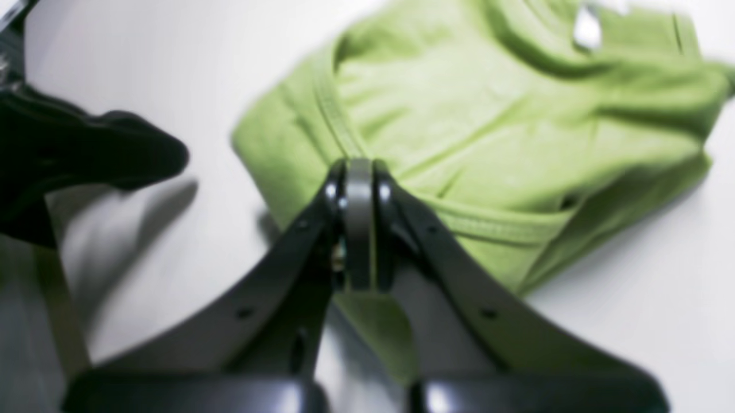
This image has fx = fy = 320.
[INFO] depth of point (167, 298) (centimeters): 20
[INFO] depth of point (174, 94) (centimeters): 25
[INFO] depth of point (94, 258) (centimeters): 22
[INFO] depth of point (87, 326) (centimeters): 21
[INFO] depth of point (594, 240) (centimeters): 15
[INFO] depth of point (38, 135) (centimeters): 15
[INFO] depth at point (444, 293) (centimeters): 6
